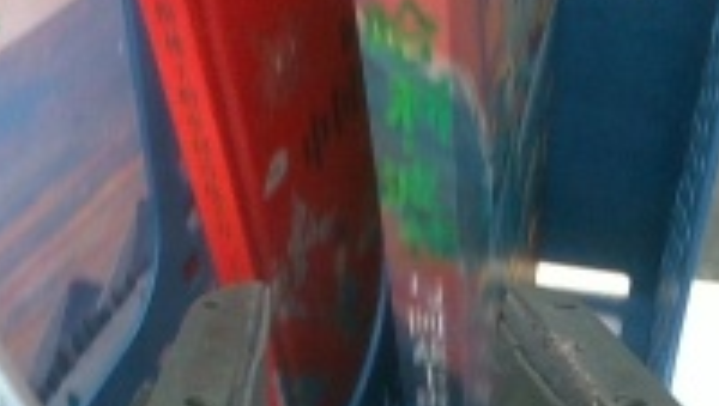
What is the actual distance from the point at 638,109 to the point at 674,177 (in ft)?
0.113

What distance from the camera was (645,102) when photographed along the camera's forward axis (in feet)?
1.057

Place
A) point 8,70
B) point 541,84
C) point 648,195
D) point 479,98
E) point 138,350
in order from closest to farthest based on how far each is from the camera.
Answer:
point 479,98 < point 8,70 < point 138,350 < point 541,84 < point 648,195

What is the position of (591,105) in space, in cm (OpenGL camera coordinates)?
(9.4, 3.9, -33.2)

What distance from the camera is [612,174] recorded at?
1.137ft

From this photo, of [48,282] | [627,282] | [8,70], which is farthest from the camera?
[627,282]

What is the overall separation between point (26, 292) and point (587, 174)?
0.240 metres

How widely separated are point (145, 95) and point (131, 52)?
0.046ft

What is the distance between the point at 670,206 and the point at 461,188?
21.8 centimetres

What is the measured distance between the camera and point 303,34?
0.184 meters

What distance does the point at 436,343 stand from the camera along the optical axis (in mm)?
182

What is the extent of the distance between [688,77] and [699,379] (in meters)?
0.123

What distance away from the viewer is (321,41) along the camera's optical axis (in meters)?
0.193

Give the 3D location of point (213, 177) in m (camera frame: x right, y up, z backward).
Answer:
(-0.031, 0.005, -0.167)

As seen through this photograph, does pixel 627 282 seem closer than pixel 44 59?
No

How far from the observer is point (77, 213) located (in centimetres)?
22.9

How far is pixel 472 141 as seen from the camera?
157mm

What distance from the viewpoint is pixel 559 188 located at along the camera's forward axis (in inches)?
14.29

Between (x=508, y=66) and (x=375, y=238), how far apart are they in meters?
0.078

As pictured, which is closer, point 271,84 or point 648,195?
point 271,84

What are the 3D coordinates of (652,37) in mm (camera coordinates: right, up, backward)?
(109, 61, -307)

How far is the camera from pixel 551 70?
307 mm

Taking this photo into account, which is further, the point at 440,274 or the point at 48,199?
the point at 48,199
